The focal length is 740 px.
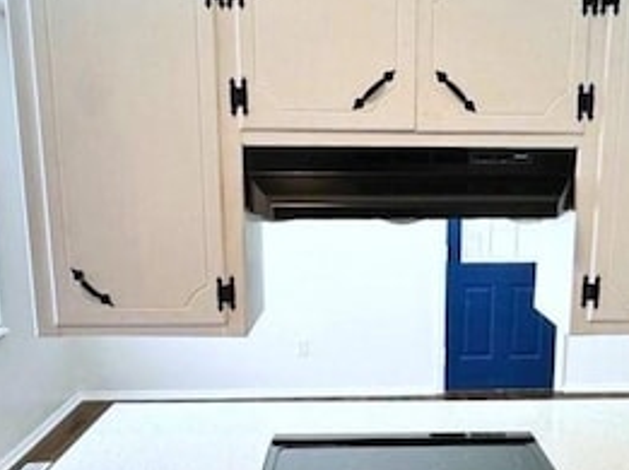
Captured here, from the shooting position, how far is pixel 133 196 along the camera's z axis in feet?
6.22

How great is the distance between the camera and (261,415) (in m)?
2.22

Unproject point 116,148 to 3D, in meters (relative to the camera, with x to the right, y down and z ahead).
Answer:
(-0.46, -0.20, 1.89)

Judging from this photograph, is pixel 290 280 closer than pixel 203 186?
No

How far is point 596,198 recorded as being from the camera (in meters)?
1.82

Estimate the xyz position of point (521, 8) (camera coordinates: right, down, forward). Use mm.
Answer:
(502, -534, 1797)

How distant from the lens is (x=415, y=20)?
71.3 inches

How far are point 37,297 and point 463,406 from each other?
1.21 metres

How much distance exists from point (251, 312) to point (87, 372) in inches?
141

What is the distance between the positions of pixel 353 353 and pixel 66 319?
3.26m

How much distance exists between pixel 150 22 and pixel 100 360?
3.77 meters

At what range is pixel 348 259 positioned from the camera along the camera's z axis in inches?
196

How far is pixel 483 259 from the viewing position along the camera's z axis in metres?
4.95

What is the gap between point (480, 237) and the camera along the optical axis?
16.2 ft

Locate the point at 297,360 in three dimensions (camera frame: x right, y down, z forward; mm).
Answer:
(-103, 874, 5066)

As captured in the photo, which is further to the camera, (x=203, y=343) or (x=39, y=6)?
(x=203, y=343)

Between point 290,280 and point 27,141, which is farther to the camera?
point 290,280

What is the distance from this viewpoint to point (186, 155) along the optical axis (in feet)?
6.14

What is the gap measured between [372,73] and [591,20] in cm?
54

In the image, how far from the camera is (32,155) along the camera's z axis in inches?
74.6

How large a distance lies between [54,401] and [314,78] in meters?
3.63
